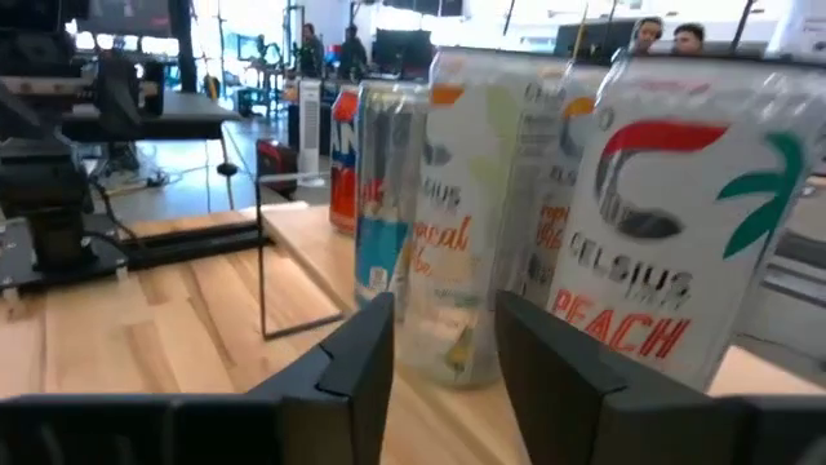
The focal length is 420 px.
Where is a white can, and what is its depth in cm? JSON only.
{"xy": [494, 110], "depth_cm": 15.9}
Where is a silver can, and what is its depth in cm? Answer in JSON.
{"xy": [391, 115], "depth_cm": 21.7}
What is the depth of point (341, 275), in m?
0.306
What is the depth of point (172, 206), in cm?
298.3
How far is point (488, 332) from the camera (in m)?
0.198
